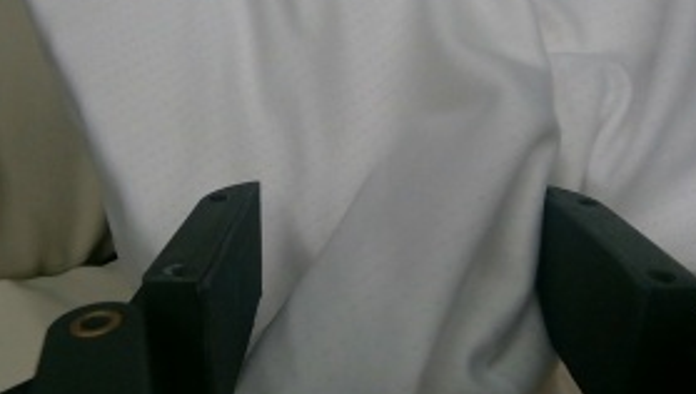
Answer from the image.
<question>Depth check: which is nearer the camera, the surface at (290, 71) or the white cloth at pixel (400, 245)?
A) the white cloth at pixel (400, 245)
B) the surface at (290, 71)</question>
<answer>A</answer>
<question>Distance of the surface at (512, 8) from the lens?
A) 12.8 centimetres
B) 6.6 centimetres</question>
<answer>A</answer>
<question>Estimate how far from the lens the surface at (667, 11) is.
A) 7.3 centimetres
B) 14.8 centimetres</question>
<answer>B</answer>
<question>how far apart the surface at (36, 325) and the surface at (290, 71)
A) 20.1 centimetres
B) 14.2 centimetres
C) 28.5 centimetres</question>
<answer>A</answer>
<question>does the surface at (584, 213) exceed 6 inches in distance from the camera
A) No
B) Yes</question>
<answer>A</answer>
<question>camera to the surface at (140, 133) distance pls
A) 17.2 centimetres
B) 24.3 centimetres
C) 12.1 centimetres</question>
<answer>C</answer>
